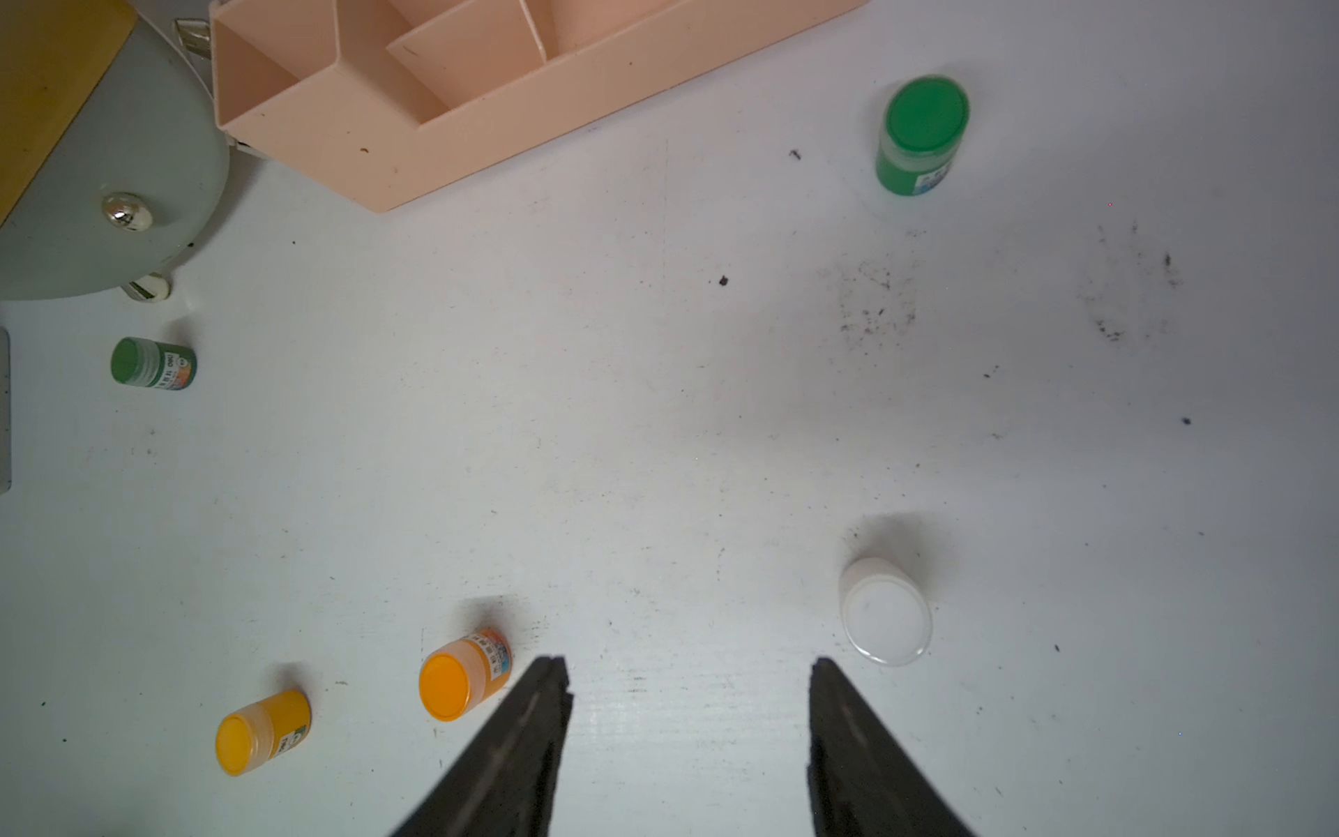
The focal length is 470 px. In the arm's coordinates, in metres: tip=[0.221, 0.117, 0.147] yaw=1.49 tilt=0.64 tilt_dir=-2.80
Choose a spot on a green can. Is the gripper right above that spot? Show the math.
Green can: at (923, 126)
Going straight down, the gripper lands at: (761, 558)
Gap right in the picture ≈ 0.073 m
Gap up in the picture ≈ 0.173 m
Picture right, in the arm's axes = (cos(yaw), sin(yaw)) = (cos(1.49), sin(1.49)) = (0.081, 0.997)
Picture up, in the arm's axes = (-sin(yaw), cos(yaw)) = (-0.997, 0.081)
Move = gap right * picture right + gap up * picture up = 0.073 * (0.081, 0.997) + 0.173 * (-0.997, 0.081) = (-0.167, 0.087) m
Target = tip + move = (0.221, 0.117) + (-0.167, 0.087) = (0.054, 0.204) m
Length of the move = sqrt((-0.167)^2 + 0.087^2) = 0.188 m
Lined up (within 0.02 m)? 0.188 >= 0.02, so no
